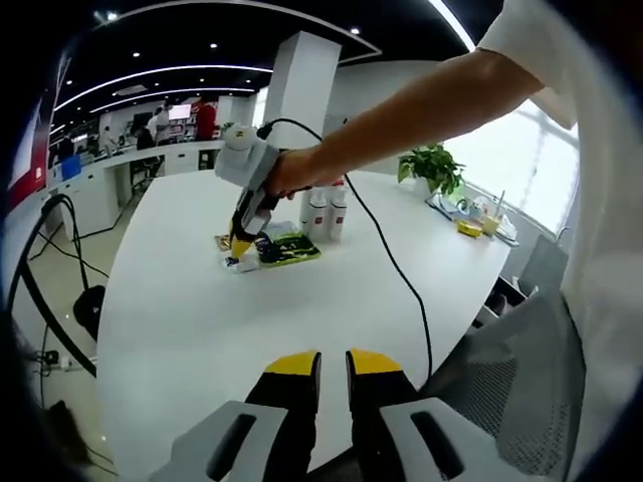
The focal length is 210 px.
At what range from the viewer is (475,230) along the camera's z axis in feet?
2.409

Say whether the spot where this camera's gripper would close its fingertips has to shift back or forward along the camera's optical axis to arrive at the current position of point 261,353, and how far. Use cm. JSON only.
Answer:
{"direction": "forward", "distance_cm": 9.5}

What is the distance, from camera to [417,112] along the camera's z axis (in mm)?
180

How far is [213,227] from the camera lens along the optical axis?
0.433 meters

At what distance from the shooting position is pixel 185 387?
0.153 meters

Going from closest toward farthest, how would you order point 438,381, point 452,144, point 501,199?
point 438,381 < point 501,199 < point 452,144

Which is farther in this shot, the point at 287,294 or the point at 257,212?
the point at 287,294

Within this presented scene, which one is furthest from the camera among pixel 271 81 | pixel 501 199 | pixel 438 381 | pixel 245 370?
pixel 271 81

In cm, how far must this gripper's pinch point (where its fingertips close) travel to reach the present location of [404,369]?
17.2

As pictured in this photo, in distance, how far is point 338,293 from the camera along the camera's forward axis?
0.336m

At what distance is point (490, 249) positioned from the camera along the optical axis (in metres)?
0.696

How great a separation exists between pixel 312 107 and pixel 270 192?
2834mm

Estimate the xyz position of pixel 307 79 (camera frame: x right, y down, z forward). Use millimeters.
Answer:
(-306, -2282, 2065)

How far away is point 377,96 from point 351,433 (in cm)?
351.2

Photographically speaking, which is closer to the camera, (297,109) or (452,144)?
(452,144)

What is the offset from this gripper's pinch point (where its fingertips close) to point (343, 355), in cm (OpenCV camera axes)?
(1.7, 7.4, 11.5)

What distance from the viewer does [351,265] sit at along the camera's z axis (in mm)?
409

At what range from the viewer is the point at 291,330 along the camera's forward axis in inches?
10.14

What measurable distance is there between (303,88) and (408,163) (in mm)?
2074

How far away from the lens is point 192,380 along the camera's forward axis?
0.536 ft

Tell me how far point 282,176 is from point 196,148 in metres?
2.360

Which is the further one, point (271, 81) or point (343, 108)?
point (343, 108)

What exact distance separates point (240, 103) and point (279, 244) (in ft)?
21.781

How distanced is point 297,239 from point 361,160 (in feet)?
0.802

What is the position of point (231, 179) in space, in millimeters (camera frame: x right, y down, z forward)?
(-128, -97, 239)

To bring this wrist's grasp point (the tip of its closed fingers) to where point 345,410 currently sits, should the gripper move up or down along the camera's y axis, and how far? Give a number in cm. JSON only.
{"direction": "down", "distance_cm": 11.2}

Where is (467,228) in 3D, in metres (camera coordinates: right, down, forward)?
(0.559, -0.107, 0.738)
